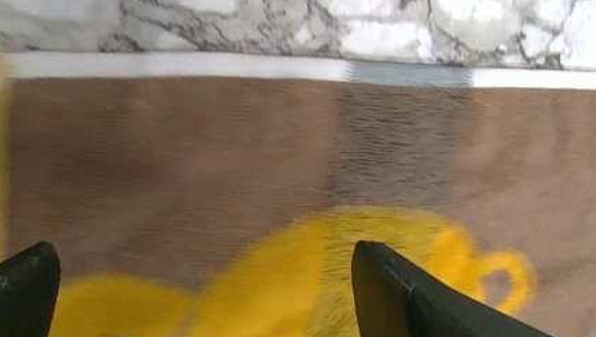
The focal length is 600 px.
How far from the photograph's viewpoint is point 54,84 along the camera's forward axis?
0.155 m

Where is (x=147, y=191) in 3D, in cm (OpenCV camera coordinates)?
(-4.5, 0.7, 17.5)

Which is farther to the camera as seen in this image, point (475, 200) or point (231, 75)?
point (475, 200)

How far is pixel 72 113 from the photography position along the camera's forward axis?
6.27 inches

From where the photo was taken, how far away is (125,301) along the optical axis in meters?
0.181

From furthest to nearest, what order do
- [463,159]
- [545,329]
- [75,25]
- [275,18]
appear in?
1. [545,329]
2. [463,159]
3. [275,18]
4. [75,25]

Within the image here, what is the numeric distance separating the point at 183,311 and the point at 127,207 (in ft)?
0.133

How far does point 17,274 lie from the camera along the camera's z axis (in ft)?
0.371

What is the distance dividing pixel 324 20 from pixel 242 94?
0.033m

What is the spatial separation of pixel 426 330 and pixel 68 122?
111 millimetres

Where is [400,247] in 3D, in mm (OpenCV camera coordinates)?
(36, 29, 220)

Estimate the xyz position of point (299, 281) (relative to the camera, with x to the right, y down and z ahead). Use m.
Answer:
(0.000, 0.038, 0.204)

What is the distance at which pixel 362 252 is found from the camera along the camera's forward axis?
144 mm

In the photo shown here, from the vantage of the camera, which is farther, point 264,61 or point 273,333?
point 273,333

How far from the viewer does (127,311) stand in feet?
0.599

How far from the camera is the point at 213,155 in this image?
18.0 centimetres

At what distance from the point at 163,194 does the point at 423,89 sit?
0.093 metres

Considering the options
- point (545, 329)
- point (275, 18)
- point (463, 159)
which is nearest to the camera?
point (275, 18)

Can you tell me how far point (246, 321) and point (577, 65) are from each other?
15.0cm

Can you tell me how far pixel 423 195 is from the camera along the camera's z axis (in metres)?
0.217

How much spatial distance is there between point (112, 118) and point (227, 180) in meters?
0.040

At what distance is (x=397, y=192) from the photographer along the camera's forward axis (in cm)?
21.1

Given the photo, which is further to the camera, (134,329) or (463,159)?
(463,159)
